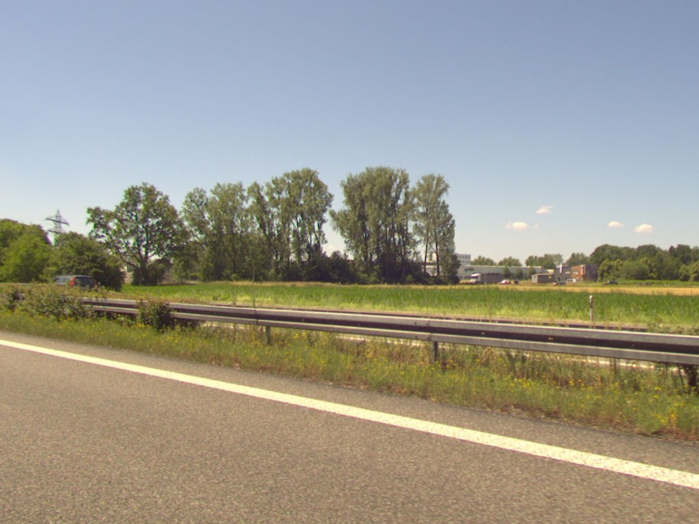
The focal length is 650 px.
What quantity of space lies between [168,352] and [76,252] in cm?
7215

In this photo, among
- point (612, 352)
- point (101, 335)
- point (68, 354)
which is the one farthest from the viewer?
point (101, 335)

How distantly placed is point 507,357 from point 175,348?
244 inches

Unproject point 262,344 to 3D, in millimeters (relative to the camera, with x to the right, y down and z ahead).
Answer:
(-1555, 1451, 11978)

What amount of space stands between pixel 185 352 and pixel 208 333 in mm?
2003

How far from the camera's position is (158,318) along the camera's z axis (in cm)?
1422

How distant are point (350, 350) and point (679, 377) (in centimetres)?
534

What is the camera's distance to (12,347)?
13.1 metres

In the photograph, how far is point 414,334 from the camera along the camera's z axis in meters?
9.24

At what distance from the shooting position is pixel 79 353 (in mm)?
11937

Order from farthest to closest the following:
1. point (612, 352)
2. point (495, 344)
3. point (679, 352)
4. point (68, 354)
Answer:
point (68, 354), point (495, 344), point (612, 352), point (679, 352)

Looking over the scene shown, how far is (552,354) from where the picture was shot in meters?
8.14

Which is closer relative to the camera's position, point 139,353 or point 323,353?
point 323,353

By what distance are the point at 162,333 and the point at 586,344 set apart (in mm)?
9541

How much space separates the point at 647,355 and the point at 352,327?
4.54m

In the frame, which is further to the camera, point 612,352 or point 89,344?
point 89,344

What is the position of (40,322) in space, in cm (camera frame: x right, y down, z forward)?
(-773, 145, 1699)

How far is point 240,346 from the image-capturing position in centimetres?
1267

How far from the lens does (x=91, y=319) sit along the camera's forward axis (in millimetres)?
16862

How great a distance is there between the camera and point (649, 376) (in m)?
8.42

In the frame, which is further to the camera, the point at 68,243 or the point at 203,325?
the point at 68,243

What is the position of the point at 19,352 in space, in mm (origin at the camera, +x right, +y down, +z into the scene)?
(-5928, 1588, 12238)

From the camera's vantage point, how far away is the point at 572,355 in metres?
7.75
